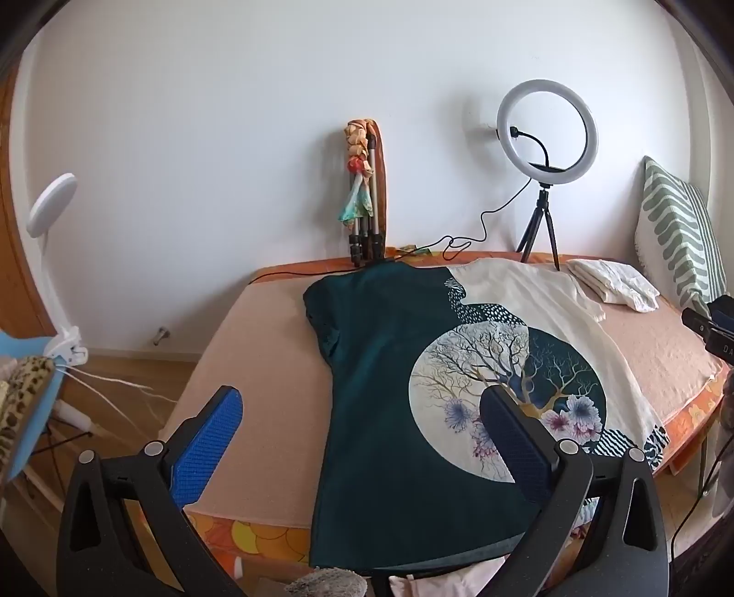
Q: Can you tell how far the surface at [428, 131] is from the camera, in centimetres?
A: 54.2 centimetres
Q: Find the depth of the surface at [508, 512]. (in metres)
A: 0.178 metres
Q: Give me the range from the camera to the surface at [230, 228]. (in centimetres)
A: 66.0 centimetres
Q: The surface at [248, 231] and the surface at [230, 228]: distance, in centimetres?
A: 5.2 centimetres
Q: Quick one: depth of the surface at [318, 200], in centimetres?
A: 63.4 centimetres
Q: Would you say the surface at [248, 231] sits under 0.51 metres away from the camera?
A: No
